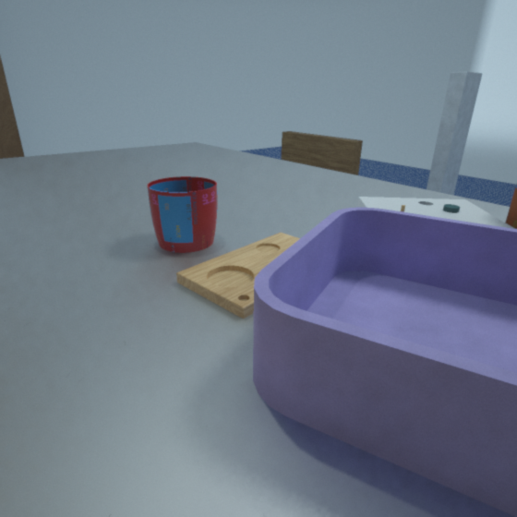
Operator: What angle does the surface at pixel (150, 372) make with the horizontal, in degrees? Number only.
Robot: 0
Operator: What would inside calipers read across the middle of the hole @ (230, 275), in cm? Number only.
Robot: 4.0
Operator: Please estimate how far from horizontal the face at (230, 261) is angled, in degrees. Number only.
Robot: 2
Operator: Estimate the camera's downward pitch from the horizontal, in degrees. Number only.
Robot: 25
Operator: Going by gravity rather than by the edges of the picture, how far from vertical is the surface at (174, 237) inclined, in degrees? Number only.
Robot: 8
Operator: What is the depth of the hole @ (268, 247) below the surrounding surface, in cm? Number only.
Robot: 0.3
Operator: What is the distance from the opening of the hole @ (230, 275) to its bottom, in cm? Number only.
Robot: 0.5
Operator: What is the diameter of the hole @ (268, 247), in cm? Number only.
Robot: 2.4
